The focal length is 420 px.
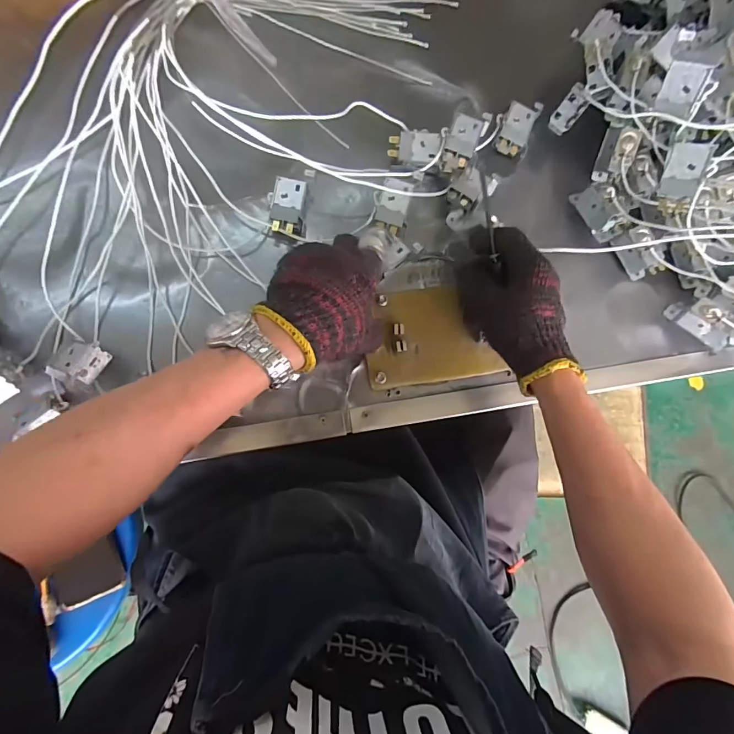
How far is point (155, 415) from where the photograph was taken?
251mm

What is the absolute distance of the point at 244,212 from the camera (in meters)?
0.43

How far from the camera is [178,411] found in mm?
259

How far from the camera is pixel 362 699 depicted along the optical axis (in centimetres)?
23.8

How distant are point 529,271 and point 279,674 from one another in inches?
13.09

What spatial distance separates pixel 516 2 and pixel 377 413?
0.52 metres

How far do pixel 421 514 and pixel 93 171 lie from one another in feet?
1.58

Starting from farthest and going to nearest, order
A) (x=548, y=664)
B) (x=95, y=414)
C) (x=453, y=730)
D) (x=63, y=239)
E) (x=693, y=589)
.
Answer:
(x=548, y=664) > (x=63, y=239) > (x=693, y=589) > (x=95, y=414) > (x=453, y=730)

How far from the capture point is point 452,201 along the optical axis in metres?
0.43

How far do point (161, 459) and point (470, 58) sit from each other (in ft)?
1.79

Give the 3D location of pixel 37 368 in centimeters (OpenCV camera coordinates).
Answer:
(-30.6, 0.2, 38.7)

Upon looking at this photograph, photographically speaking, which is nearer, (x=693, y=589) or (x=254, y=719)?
(x=254, y=719)

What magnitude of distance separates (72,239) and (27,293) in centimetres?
7.1

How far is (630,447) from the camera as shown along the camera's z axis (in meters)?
1.29

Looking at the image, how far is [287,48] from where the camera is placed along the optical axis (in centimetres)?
44.8

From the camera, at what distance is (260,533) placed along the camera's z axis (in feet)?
1.32

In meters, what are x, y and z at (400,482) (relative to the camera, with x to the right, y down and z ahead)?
(0.039, 0.133, 0.482)

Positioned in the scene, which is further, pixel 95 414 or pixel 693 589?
pixel 693 589

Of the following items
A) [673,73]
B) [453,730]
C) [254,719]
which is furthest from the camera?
[673,73]

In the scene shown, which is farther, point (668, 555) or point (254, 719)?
point (668, 555)

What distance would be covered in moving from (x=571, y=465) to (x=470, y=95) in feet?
1.39

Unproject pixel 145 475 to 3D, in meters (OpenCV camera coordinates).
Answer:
(-0.136, 0.066, 0.256)

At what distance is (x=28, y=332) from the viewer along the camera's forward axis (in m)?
0.42
